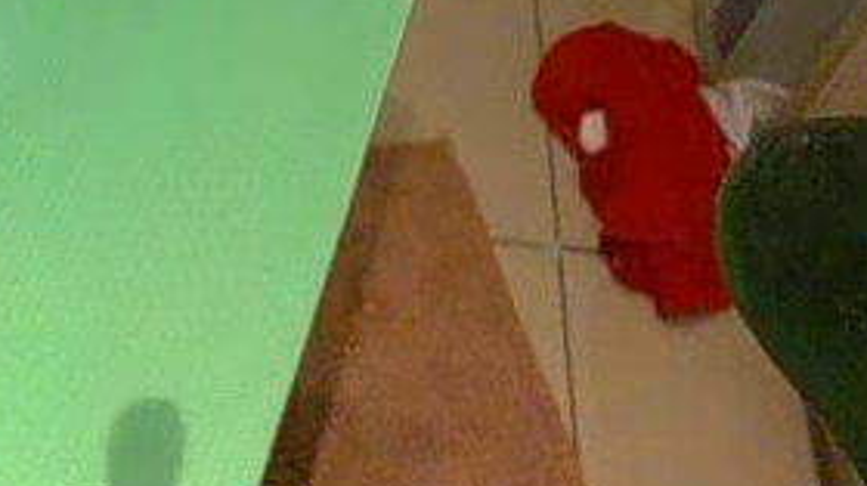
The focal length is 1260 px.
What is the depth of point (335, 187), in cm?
33.5
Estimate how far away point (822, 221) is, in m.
0.089
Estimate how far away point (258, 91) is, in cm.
35.4
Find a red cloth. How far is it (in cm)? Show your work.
Position in the image: (651, 184)
Endpoints: (587, 198), (722, 136)
Apparent size = sqrt((722 - 587)**2 + (198 - 136)**2) = 149 px
Physical size ~ 11.5 cm
Distance from the camera = focal length * physical size / apparent size = 1260 * 11.5 / 149 = 97.2 cm
